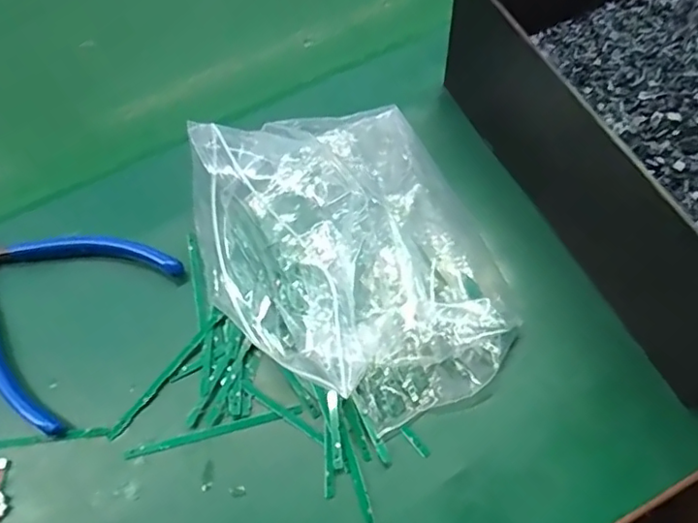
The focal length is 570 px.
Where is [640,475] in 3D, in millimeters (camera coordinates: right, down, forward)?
(132, 97, 258)

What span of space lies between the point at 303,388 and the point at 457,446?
0.078 meters

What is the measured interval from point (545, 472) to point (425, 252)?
11.9 centimetres

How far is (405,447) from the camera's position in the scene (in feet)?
0.882

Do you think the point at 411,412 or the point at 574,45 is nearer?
the point at 411,412

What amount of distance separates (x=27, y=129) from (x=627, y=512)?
2.700 ft

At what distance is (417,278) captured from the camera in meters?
0.287

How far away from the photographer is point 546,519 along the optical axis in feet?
0.827

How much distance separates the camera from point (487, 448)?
0.886 feet

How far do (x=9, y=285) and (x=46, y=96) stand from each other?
0.553 meters

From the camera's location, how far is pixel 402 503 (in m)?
0.260

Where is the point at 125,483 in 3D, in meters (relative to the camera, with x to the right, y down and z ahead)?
(-0.106, 0.105, 0.270)

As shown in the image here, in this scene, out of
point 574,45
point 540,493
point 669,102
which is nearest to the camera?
point 540,493

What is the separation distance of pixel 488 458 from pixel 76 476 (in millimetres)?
196

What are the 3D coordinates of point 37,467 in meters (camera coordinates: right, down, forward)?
(-0.151, 0.100, 0.276)

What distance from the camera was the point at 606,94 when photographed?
0.306 m

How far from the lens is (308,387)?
0.921 ft

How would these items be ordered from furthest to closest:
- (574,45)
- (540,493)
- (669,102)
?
(574,45) > (669,102) > (540,493)

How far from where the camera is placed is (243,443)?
27.6 cm

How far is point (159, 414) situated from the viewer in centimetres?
28.3

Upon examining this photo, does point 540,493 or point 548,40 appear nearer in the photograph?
point 540,493

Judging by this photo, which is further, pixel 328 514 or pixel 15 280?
pixel 15 280
